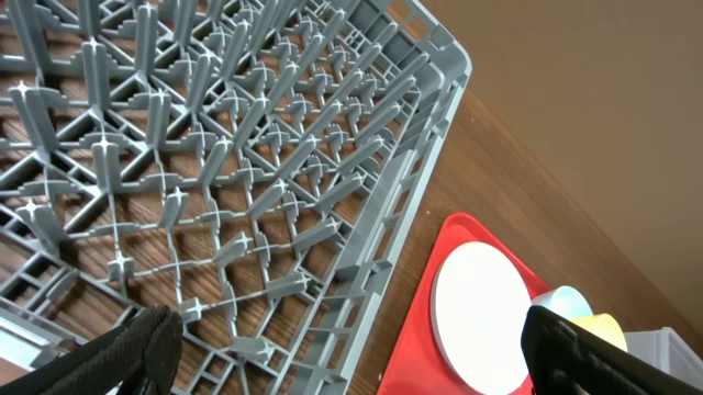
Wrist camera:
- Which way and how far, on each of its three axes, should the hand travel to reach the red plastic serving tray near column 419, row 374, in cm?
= right 7.4, down 27.6 and forward 19.6
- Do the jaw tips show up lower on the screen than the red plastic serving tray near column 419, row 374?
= no
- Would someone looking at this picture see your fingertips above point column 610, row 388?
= yes
